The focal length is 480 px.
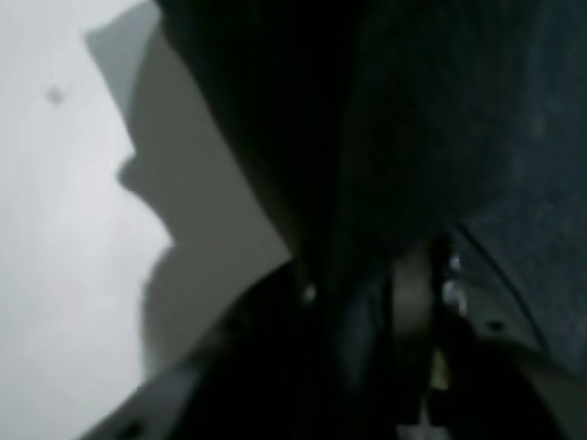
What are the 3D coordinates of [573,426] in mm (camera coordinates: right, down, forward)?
(35, 26, 53)

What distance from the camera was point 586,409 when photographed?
2.23 inches

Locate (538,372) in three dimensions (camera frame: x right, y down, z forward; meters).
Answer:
(0.036, 0.023, 0.065)

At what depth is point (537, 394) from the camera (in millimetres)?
60

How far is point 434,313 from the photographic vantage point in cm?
9.2

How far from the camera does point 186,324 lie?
0.351 ft

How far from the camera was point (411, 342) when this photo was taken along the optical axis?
0.301ft

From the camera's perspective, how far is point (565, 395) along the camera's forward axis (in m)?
0.059

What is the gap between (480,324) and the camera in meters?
0.079

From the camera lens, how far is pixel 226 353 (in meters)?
0.077

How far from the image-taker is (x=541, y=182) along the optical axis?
0.529 feet
